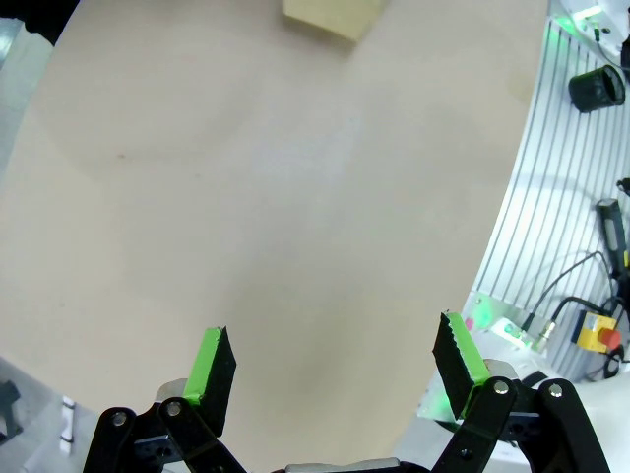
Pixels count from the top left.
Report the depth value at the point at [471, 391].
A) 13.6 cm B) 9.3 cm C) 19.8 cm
B
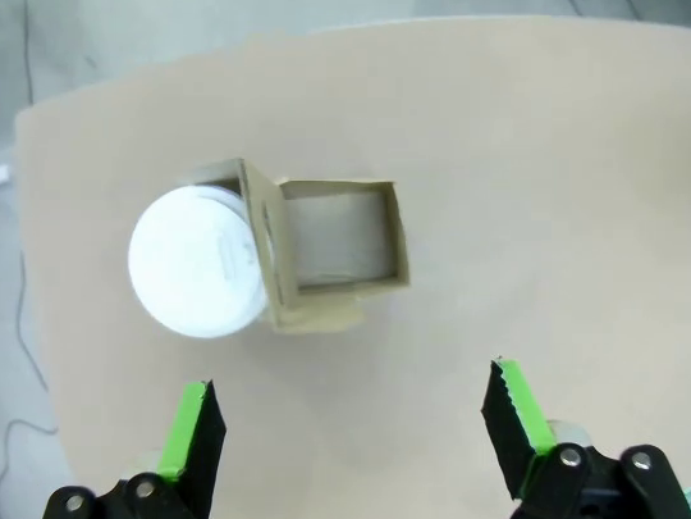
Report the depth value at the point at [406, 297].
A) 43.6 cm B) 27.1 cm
A
